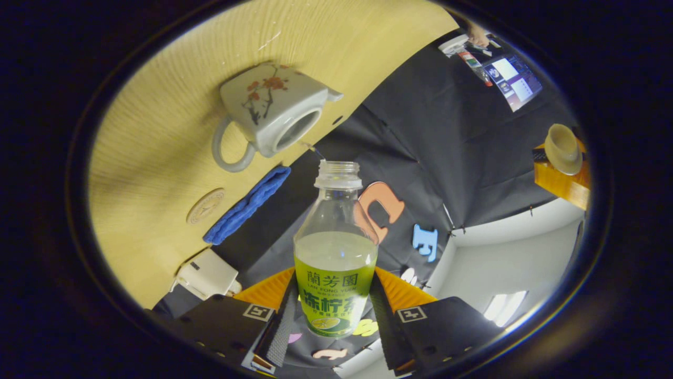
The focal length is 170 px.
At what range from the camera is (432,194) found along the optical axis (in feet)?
3.815

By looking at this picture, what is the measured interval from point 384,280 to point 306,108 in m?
0.153

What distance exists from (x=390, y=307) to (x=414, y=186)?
1097mm

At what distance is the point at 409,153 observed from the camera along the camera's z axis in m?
1.028

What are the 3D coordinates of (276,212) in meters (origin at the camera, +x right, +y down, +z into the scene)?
(-0.262, 0.091, 0.660)

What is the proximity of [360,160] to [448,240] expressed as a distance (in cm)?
125.7

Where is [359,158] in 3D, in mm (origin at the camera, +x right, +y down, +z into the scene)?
(106, -209, 867)

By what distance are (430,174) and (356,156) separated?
0.609 meters

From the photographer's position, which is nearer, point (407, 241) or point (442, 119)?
point (442, 119)

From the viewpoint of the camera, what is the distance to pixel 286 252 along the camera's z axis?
0.657m

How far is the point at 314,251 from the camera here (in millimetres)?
100

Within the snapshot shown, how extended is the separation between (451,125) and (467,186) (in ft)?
1.815

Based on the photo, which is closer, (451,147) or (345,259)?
(345,259)

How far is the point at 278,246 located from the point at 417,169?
3.329 ft

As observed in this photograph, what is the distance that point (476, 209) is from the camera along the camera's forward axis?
1065mm

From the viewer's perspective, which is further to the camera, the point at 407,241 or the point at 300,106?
the point at 407,241

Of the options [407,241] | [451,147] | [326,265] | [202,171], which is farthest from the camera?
[407,241]

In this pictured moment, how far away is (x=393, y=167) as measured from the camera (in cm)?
96.5

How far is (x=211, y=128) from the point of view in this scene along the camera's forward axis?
5.17 inches

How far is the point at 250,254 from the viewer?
58.2 centimetres

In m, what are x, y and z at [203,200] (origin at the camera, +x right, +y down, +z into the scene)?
(-0.256, 0.014, 0.240)

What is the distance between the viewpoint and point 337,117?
1.910 ft

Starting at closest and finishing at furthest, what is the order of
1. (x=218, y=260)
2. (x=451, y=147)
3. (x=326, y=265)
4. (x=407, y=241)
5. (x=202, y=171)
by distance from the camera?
(x=326, y=265)
(x=202, y=171)
(x=218, y=260)
(x=451, y=147)
(x=407, y=241)
